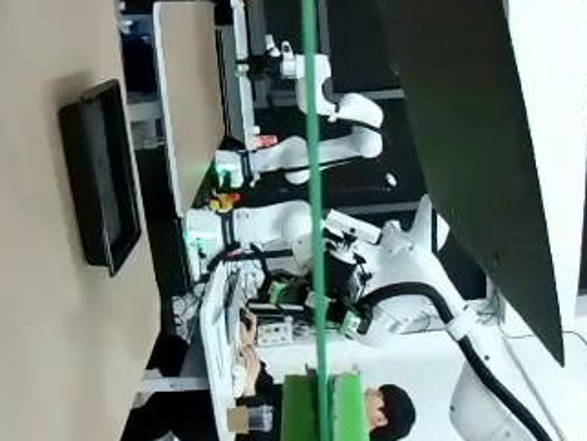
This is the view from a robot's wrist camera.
The depth of the surface at (224, 390) is 2.21 m.
Judging by eye, the surface at (238, 363) is 2.43 m from the camera.
Measured from the camera, the surface at (291, 15) is 4.35 m away.
From where the picture was taken, the surface at (286, 19) is about 4.35 m away.
Between the surface at (586, 315) and the surface at (97, 251), the one closer to the camera is the surface at (97, 251).
